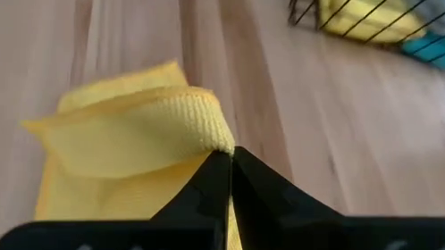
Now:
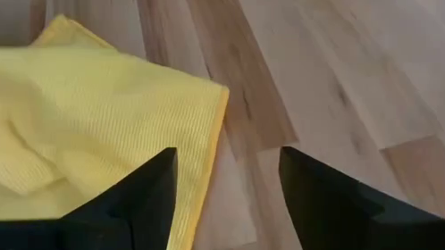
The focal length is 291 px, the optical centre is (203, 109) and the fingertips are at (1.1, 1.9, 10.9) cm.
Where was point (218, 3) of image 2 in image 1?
[250, 60]
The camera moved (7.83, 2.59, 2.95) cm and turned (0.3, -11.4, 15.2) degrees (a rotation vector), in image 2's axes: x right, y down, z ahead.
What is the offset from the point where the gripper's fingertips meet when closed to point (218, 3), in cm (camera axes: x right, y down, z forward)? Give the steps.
Match in image 1: (250, 60)
Lens distortion: small
Corrected for the turn = (250, 60) rotated by (-0.3, 11.4, -15.2) degrees = (296, 40)
Parallax in x = 296 - 218 = 78 px
Pixels from centre = 296 - 203 = 93 px
Depth = (focal length × move right - pixels from centre × move ahead) / parallax = (291 × 7.83 - 93 × 2.95) / 78 = (2278.53 - 274.35) / 78 = 2004.18 / 78 = 25.7 cm
Right of the camera = (x - centre x) × depth / focal length = (218 - 203) × 25.7 / 291 = 1.3 cm
Down from the camera = (y - centre y) × depth / focal length = (3 - 109) × 25.7 / 291 = -9.4 cm
From the fingertips = (right, down, depth) - fingertips = (1.3, -9.4, 25.7) - (1.1, 1.9, 10.9) = (0.2, -11.3, 14.8) cm
Would closing now pinch that exact spot? no
